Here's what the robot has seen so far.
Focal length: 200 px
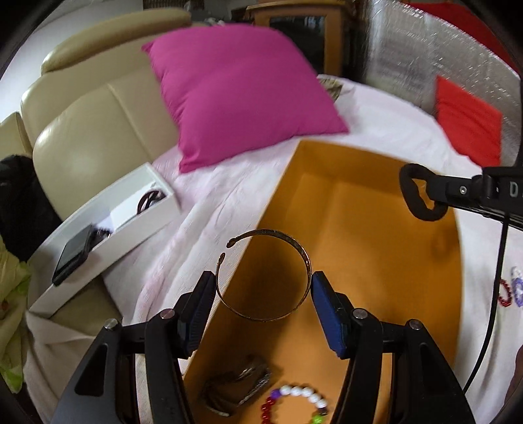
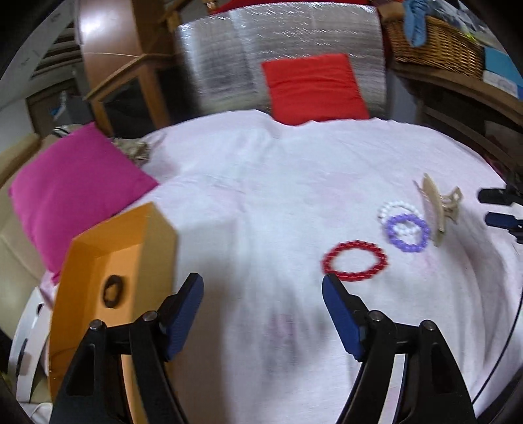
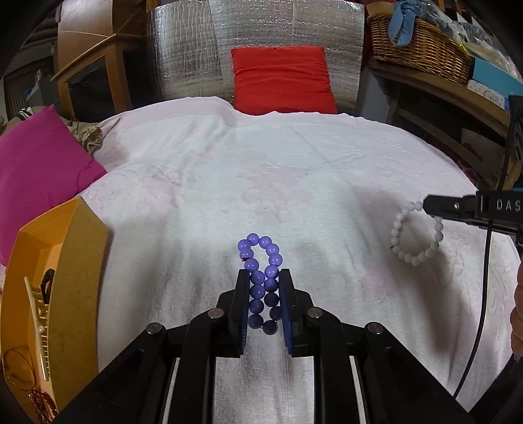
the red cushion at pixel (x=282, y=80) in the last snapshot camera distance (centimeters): 61.1
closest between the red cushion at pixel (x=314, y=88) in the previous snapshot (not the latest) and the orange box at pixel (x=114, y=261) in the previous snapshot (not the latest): orange box
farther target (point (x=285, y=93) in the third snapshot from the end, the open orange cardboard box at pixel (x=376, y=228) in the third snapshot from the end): point (x=285, y=93) in the third snapshot from the end
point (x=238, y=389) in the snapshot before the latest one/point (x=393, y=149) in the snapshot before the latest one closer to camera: point (x=238, y=389) in the snapshot before the latest one
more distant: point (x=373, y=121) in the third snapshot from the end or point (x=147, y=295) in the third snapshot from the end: point (x=373, y=121) in the third snapshot from the end
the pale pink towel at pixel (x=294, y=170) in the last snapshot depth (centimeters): 28.2
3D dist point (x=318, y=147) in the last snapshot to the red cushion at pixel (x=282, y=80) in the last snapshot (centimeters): 48.0
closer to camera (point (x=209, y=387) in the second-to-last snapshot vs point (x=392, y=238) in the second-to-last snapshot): point (x=209, y=387) in the second-to-last snapshot
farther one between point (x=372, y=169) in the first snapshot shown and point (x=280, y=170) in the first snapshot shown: point (x=280, y=170) in the first snapshot shown
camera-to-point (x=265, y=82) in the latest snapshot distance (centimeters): 61.3
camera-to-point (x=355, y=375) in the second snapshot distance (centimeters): 11.5
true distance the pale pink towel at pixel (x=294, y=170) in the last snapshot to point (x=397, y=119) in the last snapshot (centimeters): 100.1
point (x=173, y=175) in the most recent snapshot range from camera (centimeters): 29.6
